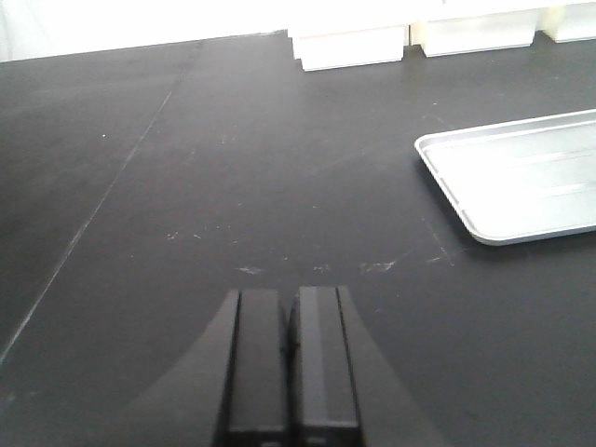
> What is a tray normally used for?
A tray is normally used for holding or carrying items such as food.
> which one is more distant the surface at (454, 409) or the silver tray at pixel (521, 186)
the silver tray at pixel (521, 186)
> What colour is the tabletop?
The tabletop is black, with some lighter scuffs and lines.
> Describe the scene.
A dark, scuffed surface fills most of the view, with a shallow silver tray on the right. White box-like containers line the far edge, partly cut off by the top of the photo. The gripper's two dark fingers reach in from the bottom, and nothing can be seen in the tray's visible part.
